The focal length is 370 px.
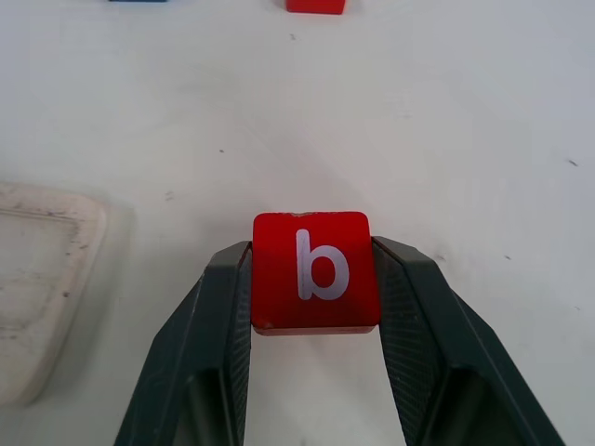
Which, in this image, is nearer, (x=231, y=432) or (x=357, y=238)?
(x=231, y=432)

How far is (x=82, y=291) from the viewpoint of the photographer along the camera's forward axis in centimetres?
11.4

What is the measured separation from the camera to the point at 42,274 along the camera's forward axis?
112 mm

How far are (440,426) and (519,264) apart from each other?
0.091 m

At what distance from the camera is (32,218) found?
12.0 centimetres

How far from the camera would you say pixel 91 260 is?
117mm

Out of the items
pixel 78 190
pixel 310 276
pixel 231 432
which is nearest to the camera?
pixel 231 432

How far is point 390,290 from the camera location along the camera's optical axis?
8.3 centimetres

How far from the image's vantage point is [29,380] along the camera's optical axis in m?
0.098

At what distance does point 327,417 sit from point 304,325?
0.028m

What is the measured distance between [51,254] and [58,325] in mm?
24

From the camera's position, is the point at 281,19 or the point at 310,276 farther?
the point at 281,19

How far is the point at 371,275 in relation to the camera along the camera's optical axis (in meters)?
0.094

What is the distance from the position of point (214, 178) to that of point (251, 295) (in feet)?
0.203

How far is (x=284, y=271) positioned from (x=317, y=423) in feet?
0.134

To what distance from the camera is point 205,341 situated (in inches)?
2.43

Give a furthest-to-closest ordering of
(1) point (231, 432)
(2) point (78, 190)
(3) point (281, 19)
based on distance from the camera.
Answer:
(3) point (281, 19), (2) point (78, 190), (1) point (231, 432)

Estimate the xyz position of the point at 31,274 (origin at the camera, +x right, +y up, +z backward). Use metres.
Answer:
(-0.080, -0.016, -0.112)

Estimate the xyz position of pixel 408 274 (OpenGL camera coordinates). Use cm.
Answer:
(2.4, -1.1, -7.4)

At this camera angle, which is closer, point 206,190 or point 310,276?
point 310,276

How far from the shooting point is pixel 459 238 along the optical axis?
0.135 meters

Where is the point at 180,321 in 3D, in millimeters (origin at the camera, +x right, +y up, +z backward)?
(-20, -18, -67)
